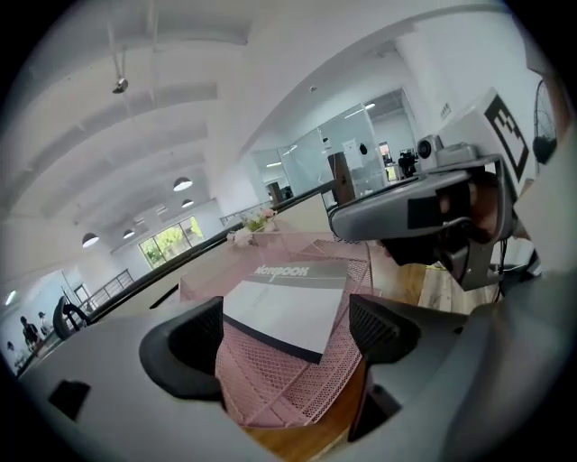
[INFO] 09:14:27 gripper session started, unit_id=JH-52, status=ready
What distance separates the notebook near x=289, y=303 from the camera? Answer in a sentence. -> The estimated depth of the notebook near x=289, y=303 from the camera is 17.2 cm.
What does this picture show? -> A tilted wide-angle view from a gripper shows a grey and white notebook on a pink mesh item between the gripper's jaws, in a bright indoor space with white walls and hanging lamps.
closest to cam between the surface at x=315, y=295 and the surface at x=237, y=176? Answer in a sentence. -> Comparing how far the surface at x=315, y=295 and the surface at x=237, y=176 are from the camera, the nearer is the surface at x=315, y=295.
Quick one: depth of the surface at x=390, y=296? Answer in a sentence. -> The surface at x=390, y=296 sits 32.1 cm from the camera.
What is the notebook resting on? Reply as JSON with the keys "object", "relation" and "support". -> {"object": "notebook", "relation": "on", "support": "pink mesh item"}
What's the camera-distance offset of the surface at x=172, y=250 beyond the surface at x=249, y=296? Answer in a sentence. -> The camera's distance to the surface at x=172, y=250 is greater than its distance to the surface at x=249, y=296 by 444.9 cm.
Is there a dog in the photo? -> No, there isn't.
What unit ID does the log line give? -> JH-52
